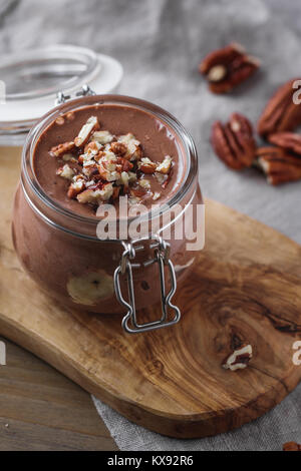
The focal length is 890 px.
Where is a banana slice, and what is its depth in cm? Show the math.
Location: (90, 288)
Edges: (68, 293), (112, 283)
Size in the image = √((112 − 68)² + (293 − 283)²) = 45 px
Real size ≈ 2.2 cm
Distance = focal length × real size / size in the image = 890 × 2.2 / 45 = 43.5 cm
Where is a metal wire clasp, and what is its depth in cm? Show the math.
Location: (165, 298)
Edges: (141, 241), (146, 331)
Size in the image = √((146 − 141)² + (331 − 241)²) = 90 px
Real size ≈ 4.1 cm
Distance = focal length × real size / size in the image = 890 × 4.1 / 90 = 40.5 cm
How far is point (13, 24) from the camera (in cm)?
63.8
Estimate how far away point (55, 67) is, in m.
0.578
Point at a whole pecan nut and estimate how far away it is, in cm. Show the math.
Location: (228, 67)
Edges: (205, 76), (253, 57)
Size in the image = √((253 − 205)² + (76 − 57)²) = 52 px
Real size ≈ 3.5 cm
Distance = focal length × real size / size in the image = 890 × 3.5 / 52 = 59.9 cm
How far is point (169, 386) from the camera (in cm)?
42.8
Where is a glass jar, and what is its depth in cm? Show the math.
Location: (110, 258)
Edges: (24, 153), (179, 312)
Size in the image = √((179 − 24)² + (312 − 153)²) = 222 px
Real size ≈ 10.4 cm
Distance = focal length × real size / size in the image = 890 × 10.4 / 222 = 41.7 cm
